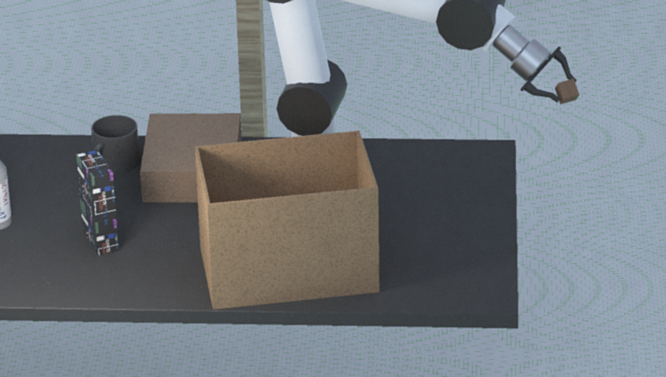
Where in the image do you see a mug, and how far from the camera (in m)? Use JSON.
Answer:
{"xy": [117, 142], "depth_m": 4.858}

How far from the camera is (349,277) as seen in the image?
177.68 inches

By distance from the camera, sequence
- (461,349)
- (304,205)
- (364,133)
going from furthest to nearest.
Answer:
(364,133) > (461,349) > (304,205)

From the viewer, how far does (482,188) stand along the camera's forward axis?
4826 millimetres

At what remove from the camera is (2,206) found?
471.5cm

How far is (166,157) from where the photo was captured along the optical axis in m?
4.811

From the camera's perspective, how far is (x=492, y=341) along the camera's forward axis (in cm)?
560.3

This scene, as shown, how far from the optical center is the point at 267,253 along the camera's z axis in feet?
14.627

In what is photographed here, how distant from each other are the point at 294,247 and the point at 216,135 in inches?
19.27

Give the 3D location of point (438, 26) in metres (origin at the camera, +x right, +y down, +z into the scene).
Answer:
(0.193, -0.296, 4.621)

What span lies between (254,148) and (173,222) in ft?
0.893

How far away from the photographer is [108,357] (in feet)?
18.296

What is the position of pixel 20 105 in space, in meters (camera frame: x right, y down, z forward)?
(-0.803, -0.213, 6.516)

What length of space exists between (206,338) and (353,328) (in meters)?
0.328

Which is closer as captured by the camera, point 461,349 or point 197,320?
point 197,320

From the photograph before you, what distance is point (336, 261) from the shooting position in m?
4.491

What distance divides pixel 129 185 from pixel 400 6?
2.145 ft

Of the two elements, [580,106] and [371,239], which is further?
[580,106]
